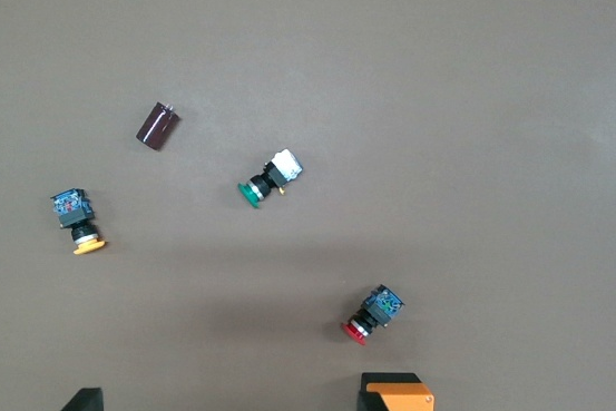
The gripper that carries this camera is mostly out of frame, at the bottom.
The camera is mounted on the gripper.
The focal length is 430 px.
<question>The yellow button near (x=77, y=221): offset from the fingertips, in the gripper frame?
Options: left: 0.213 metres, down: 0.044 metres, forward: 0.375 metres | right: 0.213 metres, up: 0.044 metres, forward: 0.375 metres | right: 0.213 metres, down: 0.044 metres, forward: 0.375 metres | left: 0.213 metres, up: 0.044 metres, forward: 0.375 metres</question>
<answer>left: 0.213 metres, up: 0.044 metres, forward: 0.375 metres</answer>
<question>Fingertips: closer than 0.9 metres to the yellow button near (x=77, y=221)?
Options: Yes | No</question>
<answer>Yes</answer>
